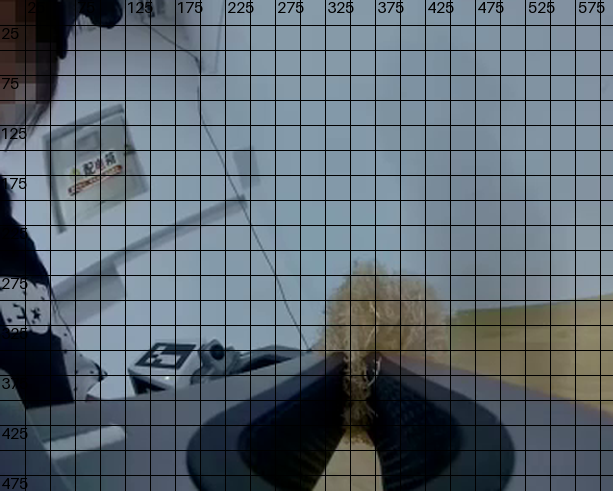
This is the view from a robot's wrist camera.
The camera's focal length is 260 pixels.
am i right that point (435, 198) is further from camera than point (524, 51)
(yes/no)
yes

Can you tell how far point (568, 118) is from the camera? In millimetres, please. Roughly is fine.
211 mm

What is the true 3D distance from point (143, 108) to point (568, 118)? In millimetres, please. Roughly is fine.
1643 mm

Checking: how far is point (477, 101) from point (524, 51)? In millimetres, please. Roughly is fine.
107 mm

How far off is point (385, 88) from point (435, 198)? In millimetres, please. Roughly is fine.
254 mm

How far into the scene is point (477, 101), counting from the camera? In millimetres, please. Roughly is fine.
315 mm

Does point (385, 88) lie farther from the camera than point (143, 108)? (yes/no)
no

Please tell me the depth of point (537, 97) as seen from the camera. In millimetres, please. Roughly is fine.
235 mm

